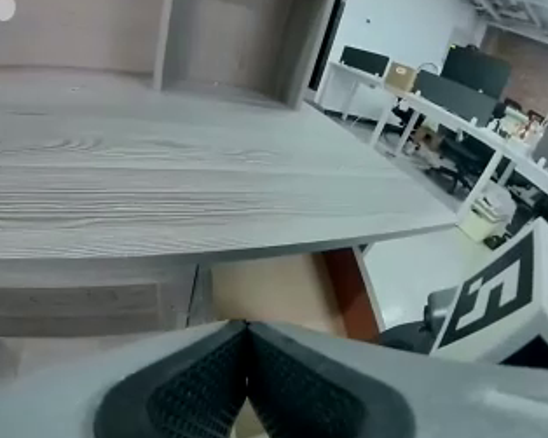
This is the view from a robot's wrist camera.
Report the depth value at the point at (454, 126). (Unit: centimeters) The point at (454, 126) sits about 189.7 cm away.
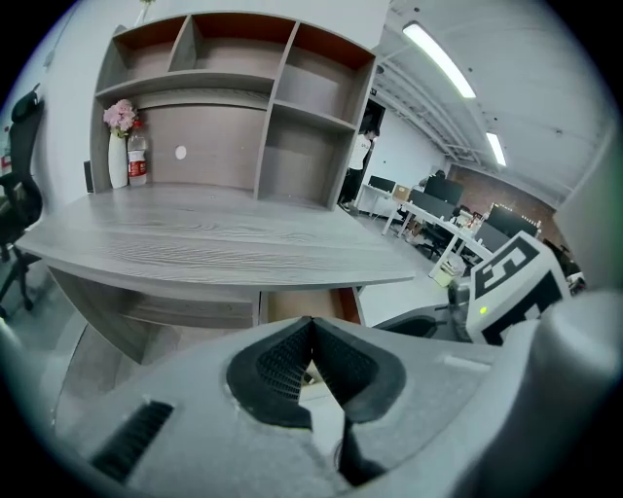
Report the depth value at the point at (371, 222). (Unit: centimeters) The point at (371, 222) sits about 325.7 cm away.
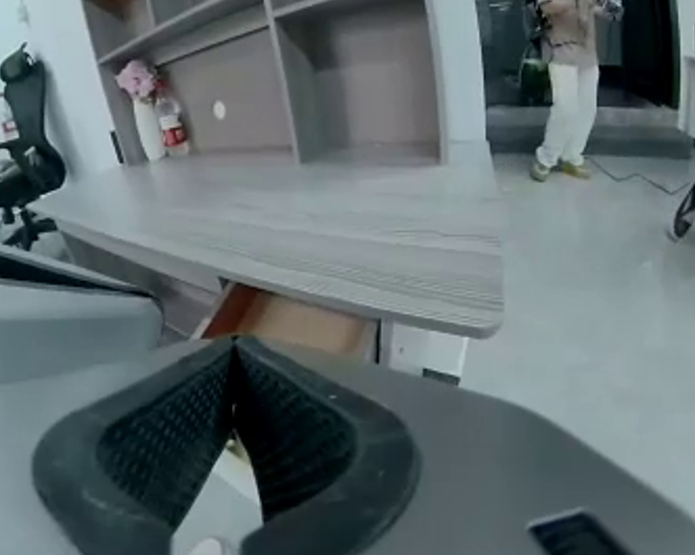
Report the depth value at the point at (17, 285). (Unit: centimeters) The point at (17, 285) sits about 6.2 cm away.
